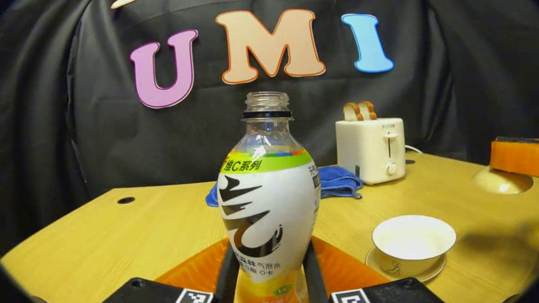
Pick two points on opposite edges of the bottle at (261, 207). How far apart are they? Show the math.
True size: about 5.0 cm
Edge pixels: (219, 207), (318, 207)
Size in the image = 318 - 219 = 99 px
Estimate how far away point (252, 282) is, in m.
0.108
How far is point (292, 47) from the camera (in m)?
0.658
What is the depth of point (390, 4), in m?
0.638
